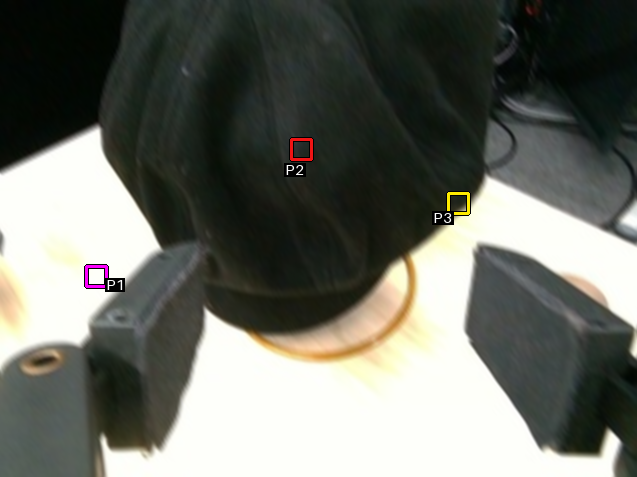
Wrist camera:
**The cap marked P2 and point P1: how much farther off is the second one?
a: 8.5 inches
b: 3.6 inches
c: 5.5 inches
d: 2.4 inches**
a: 8.5 inches

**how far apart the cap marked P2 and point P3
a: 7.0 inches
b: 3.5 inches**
b: 3.5 inches

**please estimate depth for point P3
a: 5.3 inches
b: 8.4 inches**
b: 8.4 inches

